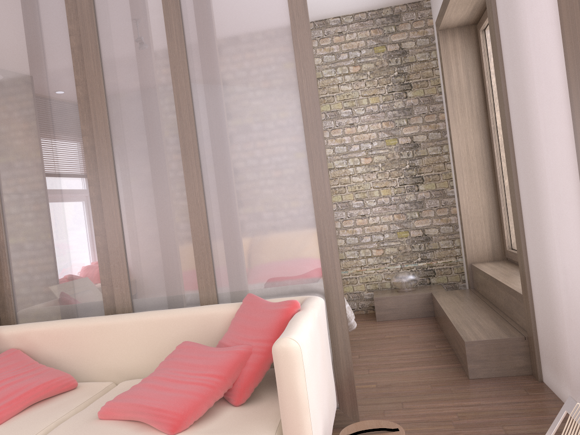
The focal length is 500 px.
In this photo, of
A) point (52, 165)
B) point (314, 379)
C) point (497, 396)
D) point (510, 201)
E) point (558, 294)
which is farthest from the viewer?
point (510, 201)

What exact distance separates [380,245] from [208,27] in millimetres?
3313

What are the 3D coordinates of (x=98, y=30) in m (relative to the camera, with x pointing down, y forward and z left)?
(-1.09, 2.93, 1.11)

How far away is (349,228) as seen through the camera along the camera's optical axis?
548 centimetres

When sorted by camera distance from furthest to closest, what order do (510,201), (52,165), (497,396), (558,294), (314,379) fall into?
1. (510,201)
2. (52,165)
3. (497,396)
4. (558,294)
5. (314,379)

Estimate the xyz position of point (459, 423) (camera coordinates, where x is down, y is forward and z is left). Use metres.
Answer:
(1.05, 2.57, -0.87)

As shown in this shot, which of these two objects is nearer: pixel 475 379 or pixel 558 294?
pixel 558 294

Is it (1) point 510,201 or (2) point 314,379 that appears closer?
(2) point 314,379

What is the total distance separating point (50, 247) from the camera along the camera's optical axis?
3.06m

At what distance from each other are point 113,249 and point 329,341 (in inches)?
53.2

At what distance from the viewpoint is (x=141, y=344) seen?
8.53 feet

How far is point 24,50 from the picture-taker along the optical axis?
3056mm

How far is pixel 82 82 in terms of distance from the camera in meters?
2.98

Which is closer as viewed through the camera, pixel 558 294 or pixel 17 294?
pixel 558 294

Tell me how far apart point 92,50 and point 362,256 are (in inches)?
138

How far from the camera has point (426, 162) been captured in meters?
5.33

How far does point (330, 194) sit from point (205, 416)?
1273 millimetres

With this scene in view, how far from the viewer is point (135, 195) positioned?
2.91 meters

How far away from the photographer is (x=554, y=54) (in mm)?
2384

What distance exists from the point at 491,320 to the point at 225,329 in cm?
207

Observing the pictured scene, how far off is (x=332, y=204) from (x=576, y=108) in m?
1.22

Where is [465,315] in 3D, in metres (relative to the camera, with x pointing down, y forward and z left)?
(0.75, 3.82, -1.33)

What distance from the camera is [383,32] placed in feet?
17.6
